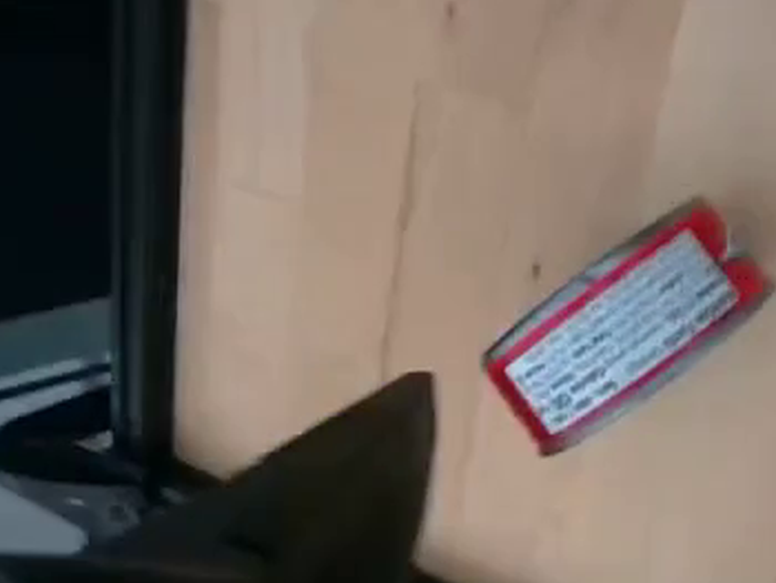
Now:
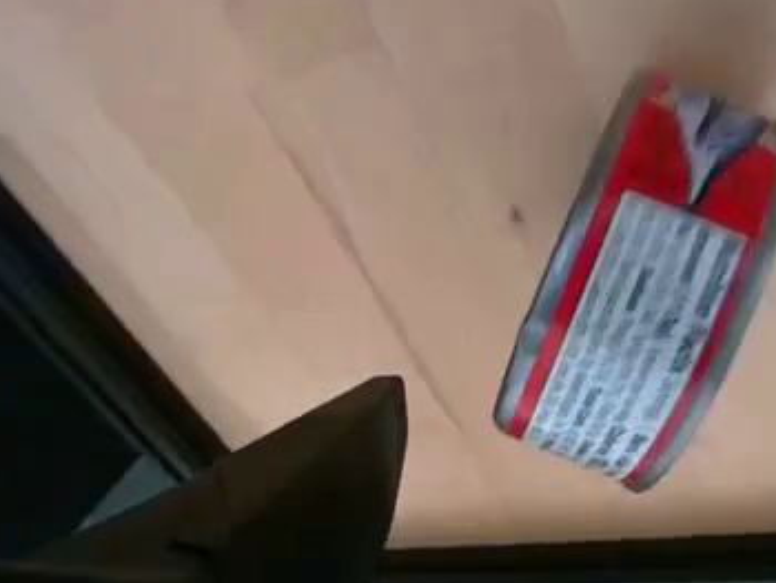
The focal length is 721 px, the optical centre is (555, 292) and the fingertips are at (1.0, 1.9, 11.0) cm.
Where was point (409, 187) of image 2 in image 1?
[477, 207]
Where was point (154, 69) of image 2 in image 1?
[366, 31]
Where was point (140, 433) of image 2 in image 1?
[126, 281]
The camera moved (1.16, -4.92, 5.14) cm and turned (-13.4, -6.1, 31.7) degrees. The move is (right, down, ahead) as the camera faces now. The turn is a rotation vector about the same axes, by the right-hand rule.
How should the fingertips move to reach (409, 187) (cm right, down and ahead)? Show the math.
Same point in image 1: (477, 207)
Lens distortion: small
With the camera's turn undone = (477, 207) rotated by (13.4, 6.1, -31.7) degrees = (467, 74)
Disparity in y = 74 - 187 = -113 px
Pixels from centre = 74 - 292 = -218 px
Depth = (focal length * move down - pixels from centre * move ahead) / disparity = (721 * (-4.92) - (-218) * 5.14) / (-113) = (-3547.32 - (-1120.52)) / (-113) = -2426.8 / (-113) = 21.5 cm
Right of the camera = (x - centre x) * depth / focal length = (409 - 555) * 21.5 / 721 = -4.4 cm
Down from the camera = (y - centre y) * depth / focal length = (187 - 292) * 21.5 / 721 = -3.1 cm
Offset = (right, down, depth) - fingertips = (-4.4, -3.1, 21.5) - (1.0, 1.9, 11.0) = (-5.4, -5.0, 10.5) cm
Between the fingers? no
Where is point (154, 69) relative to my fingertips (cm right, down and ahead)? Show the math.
Same point in image 1: (366, 31)
Lens distortion: small
With the camera's turn undone = (366, 31) rotated by (13.4, 6.1, -31.7) degrees = (266, -25)
Disparity in x = 266 - 154 = 112 px
Pixels from centre = 266 - 555 = -289 px
Depth = (focal length * move right - pixels from centre * move ahead) / disparity = (721 * 1.16 - (-289) * 5.14) / 112 = (836.36 - (-1485.46)) / 112 = 2321.82 / 112 = 20.7 cm
Right of the camera = (x - centre x) * depth / focal length = (154 - 555) * 20.7 / 721 = -11.5 cm
Down from the camera = (y - centre y) * depth / focal length = (69 - 292) * 20.7 / 721 = -6.4 cm
Offset = (right, down, depth) - fingertips = (-11.5, -6.4, 20.7) - (1.0, 1.9, 11.0) = (-12.5, -8.3, 9.7) cm
Between the fingers? no
